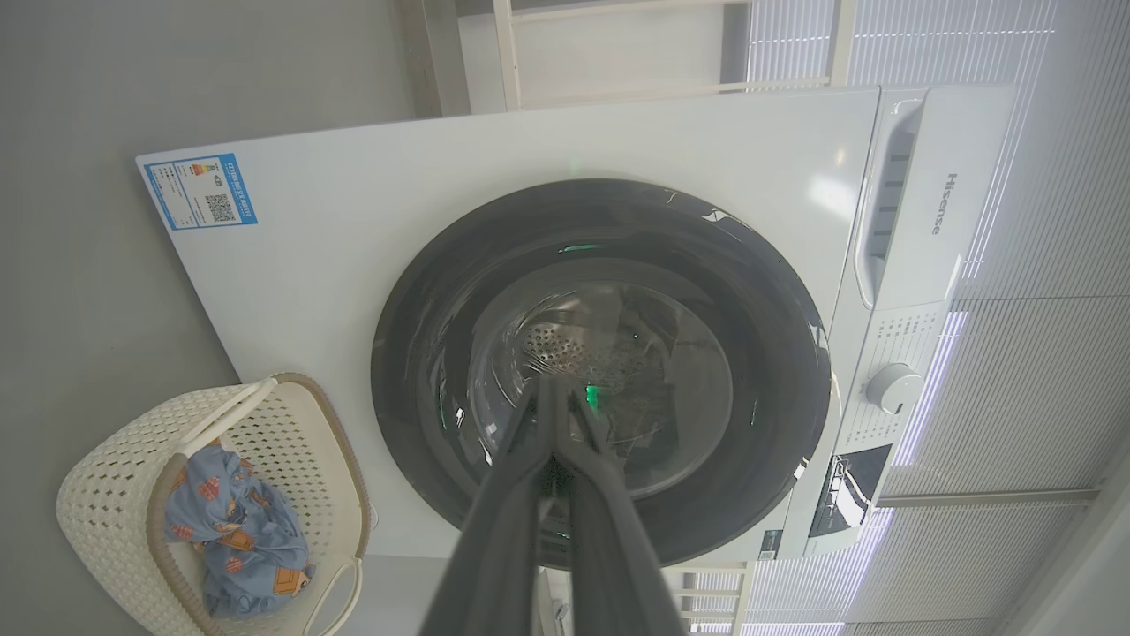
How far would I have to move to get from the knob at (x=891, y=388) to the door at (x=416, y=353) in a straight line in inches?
20.0 inches
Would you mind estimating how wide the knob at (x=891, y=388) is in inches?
2.0 inches
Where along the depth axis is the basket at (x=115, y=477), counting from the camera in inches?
13.4 inches
